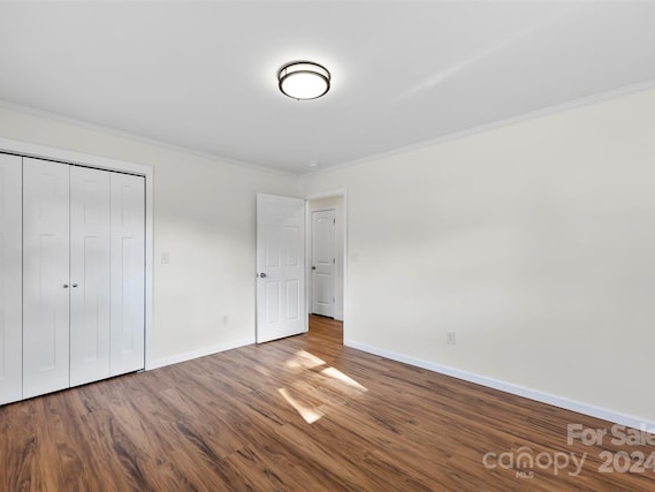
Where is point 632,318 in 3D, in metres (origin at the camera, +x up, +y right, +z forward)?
(-0.52, 2.19, 2.36)

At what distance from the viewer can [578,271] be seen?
2565 mm

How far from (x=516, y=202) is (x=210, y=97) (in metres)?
2.71

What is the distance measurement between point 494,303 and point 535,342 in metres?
0.43

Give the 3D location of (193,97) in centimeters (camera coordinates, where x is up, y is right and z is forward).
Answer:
(114, -103, 240)

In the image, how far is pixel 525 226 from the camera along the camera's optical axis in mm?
2819

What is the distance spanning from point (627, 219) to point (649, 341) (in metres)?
0.87

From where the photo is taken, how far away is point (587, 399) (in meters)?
2.53

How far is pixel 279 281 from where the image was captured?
4.54 m

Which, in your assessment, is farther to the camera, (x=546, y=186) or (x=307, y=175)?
(x=307, y=175)

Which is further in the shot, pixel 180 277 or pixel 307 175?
pixel 307 175

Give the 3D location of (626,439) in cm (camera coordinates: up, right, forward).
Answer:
(-131, 202, 222)

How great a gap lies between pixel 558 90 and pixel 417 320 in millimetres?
2385

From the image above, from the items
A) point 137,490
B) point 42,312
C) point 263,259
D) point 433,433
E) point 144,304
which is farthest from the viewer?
point 263,259

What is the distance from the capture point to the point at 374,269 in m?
3.94

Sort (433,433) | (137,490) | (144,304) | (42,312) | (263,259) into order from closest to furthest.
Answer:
(137,490), (433,433), (42,312), (144,304), (263,259)

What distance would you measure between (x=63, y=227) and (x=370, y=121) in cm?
289

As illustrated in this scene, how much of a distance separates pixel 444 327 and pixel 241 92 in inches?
114

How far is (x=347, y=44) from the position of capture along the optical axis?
1801 millimetres

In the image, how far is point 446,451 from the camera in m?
2.05

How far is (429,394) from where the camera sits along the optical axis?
2.83 m

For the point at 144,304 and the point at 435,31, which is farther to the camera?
the point at 144,304

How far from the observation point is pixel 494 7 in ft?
5.16
